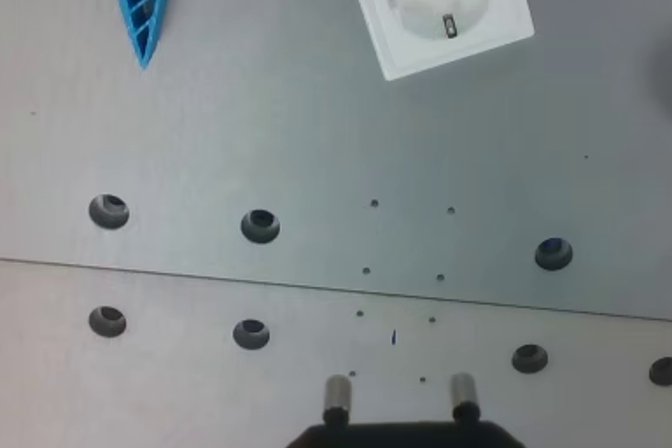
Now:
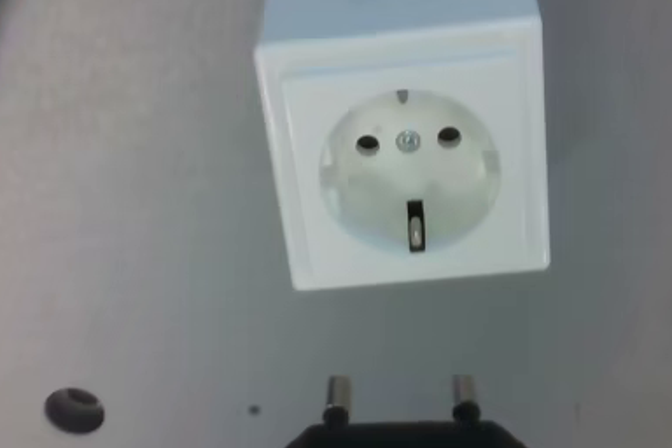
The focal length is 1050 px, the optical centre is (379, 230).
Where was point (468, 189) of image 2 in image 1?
[477, 1]
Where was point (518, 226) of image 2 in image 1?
[509, 8]
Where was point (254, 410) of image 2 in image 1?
[374, 203]
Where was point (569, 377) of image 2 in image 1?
[576, 135]
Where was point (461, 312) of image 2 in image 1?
[495, 103]
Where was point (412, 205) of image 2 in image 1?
[445, 17]
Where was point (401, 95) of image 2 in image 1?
out of view
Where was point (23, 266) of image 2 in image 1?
[215, 127]
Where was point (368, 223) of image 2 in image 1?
[421, 28]
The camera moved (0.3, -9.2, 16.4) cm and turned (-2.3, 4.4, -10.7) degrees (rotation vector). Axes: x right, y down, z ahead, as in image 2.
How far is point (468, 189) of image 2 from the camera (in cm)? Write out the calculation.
Same point in image 1: (477, 1)
Lens distortion: small
Without the rotation = (477, 1) rotated by (2.3, -4.4, 10.7) degrees = (442, -27)
Disparity in y = -27 − 189 = -216 px
Pixels from centre = -27 − 230 = -257 px
Depth = (focal length × move down − pixels from centre × move ahead) / disparity = (1050 × (-9.2) − (-257) × 16.4) / (-216) = (-9660 − (-4214.8)) / (-216) = -5445.2 / (-216) = 25.2 cm
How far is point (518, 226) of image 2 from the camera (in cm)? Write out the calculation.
Same point in image 1: (509, 8)
Lens distortion: small
Without the rotation = (509, 8) rotated by (2.3, -4.4, 10.7) degrees = (472, -14)
Disparity in y = -14 − 226 = -240 px
Pixels from centre = -14 − 230 = -244 px
Depth = (focal length × move down − pixels from centre × move ahead) / disparity = (1050 × (-9.2) − (-244) × 16.4) / (-240) = (-9660 − (-4001.6)) / (-240) = -5658.4 / (-240) = 23.6 cm
